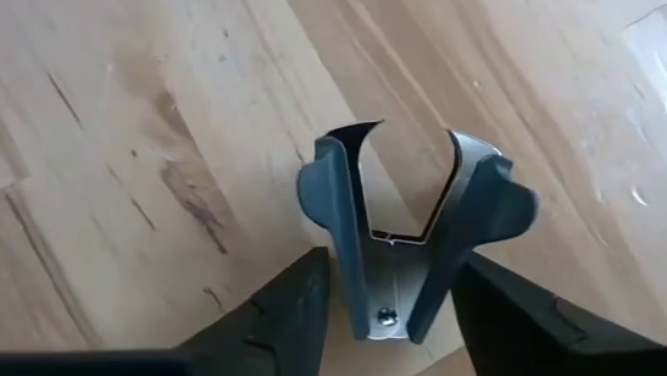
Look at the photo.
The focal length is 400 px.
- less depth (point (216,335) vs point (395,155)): point (216,335)
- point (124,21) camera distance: 12.1 centimetres
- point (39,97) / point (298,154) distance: 7.6 centimetres
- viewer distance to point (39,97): 11.7 centimetres
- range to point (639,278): 11.2 centimetres
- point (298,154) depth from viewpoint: 11.6 centimetres
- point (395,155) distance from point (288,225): 3.7 centimetres
